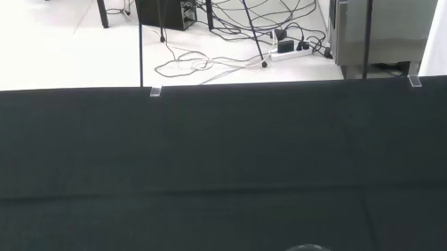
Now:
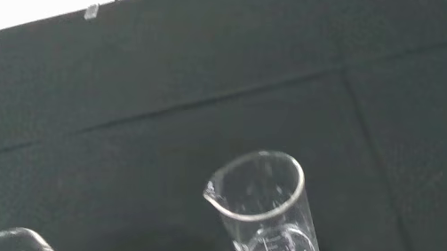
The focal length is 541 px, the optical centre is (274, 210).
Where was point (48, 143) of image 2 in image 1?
[120, 198]
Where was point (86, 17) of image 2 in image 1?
[151, 95]
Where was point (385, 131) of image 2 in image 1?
[389, 241]
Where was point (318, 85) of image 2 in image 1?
[341, 195]
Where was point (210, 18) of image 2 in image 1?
[257, 120]
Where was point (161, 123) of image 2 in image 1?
[215, 200]
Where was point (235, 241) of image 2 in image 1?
out of view
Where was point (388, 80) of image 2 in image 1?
[394, 202]
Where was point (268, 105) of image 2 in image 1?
[301, 203]
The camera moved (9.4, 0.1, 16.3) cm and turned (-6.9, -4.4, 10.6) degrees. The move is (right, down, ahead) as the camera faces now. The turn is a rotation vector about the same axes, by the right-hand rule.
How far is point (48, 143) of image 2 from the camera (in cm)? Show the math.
Match in image 1: (120, 198)
Lens distortion: small
Without the rotation = (120, 198) rotated by (6.9, 4.4, -10.6) degrees = (157, 158)
Disparity in x = 157 − 48 = 109 px
Pixels from centre = 157 − 274 = -117 px
Depth = (focal length × move right − pixels from centre × move ahead) / disparity = (541 × 9.4 − (-117) × 16.3) / 109 = (5085.4 − (-1907.1)) / 109 = 6992.5 / 109 = 64.2 cm
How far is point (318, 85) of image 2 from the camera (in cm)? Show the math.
Match in image 1: (341, 195)
Lens distortion: small
Without the rotation = (341, 195) rotated by (6.9, 4.4, -10.6) degrees = (374, 113)
Disparity in x = 374 − 318 = 56 px
Pixels from centre = 374 − 274 = 100 px
Depth = (focal length × move right − pixels from centre × move ahead) / disparity = (541 × 9.4 − 100 × 16.3) / 56 = (5085.4 − 1630) / 56 = 3455.4 / 56 = 61.7 cm
